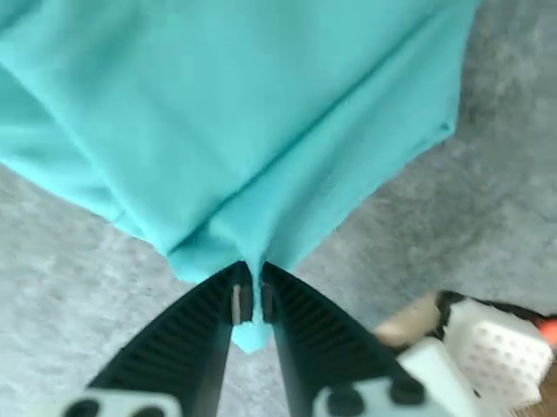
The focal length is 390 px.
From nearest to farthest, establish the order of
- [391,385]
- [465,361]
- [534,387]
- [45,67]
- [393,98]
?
[391,385], [45,67], [393,98], [465,361], [534,387]

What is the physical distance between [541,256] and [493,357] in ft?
0.178

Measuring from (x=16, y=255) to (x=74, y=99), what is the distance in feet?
0.246

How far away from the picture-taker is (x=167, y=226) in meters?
0.127

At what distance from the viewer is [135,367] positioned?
0.276ft

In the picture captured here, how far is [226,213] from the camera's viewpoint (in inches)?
5.11

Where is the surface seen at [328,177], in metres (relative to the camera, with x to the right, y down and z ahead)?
(0.017, -0.011, 0.129)

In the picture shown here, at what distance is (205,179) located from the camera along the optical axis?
0.123 m

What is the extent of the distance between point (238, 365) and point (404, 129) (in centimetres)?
13.3

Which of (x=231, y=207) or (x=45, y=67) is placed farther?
(x=231, y=207)

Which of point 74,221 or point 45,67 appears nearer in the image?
point 45,67

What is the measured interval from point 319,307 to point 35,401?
16.2 centimetres

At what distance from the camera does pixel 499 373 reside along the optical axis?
0.659ft

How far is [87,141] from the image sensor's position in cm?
11.0

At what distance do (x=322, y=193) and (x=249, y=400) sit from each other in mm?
134

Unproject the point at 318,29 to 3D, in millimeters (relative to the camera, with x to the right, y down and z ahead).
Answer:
(11, -50, 110)

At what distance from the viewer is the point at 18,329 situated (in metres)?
0.162

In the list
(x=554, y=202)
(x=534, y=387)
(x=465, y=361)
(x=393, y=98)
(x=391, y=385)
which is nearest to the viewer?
(x=391, y=385)

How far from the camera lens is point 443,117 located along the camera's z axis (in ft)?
0.429

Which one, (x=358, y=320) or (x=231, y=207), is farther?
(x=358, y=320)

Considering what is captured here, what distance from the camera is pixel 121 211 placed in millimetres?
125

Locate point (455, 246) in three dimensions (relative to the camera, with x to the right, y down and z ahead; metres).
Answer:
(0.078, 0.016, 0.172)

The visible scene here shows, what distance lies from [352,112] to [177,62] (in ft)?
0.172
